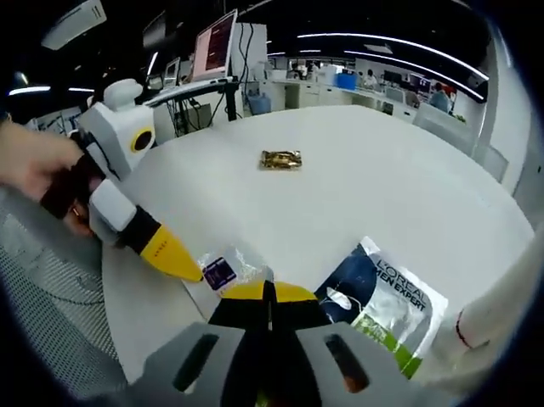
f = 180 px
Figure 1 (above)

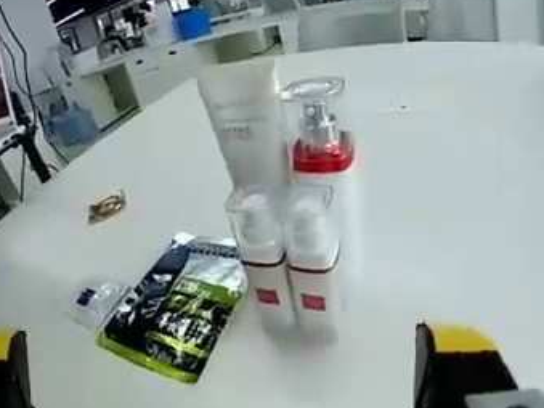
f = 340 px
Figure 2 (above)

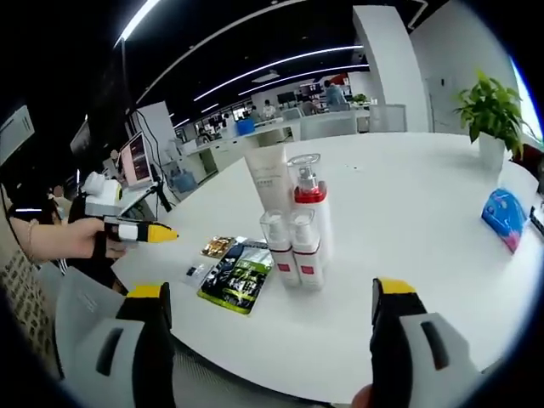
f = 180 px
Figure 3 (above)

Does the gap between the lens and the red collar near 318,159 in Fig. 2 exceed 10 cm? yes
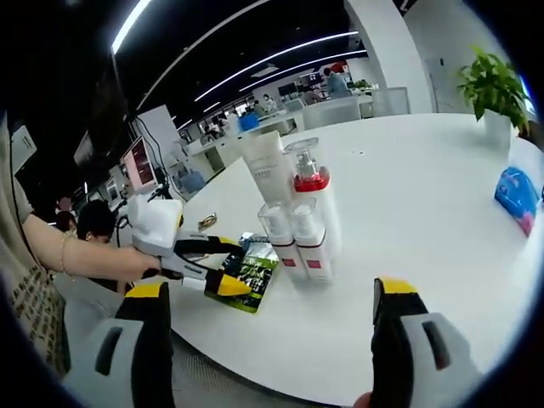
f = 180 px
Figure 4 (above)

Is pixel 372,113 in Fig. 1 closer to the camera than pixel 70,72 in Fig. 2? yes
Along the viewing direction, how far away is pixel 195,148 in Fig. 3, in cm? 346.3 cm
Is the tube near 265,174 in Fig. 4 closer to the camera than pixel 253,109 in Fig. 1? yes
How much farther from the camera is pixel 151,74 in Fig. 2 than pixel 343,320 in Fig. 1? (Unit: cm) 263.7 cm
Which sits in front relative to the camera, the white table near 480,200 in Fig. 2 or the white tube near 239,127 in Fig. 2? the white tube
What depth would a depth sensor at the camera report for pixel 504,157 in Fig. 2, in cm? 35.8 cm
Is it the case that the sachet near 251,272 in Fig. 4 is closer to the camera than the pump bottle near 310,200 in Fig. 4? no
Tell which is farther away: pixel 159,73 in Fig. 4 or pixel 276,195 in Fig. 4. pixel 159,73 in Fig. 4
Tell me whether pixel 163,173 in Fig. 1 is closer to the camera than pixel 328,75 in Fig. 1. yes
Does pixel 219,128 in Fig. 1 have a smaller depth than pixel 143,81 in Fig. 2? yes
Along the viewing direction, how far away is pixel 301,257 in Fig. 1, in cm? 14.4 cm
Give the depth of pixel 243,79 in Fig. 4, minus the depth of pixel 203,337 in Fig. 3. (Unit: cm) 434.7 cm
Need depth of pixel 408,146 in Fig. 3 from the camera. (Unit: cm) 58.6 cm
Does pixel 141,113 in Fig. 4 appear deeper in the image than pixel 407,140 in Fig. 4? yes
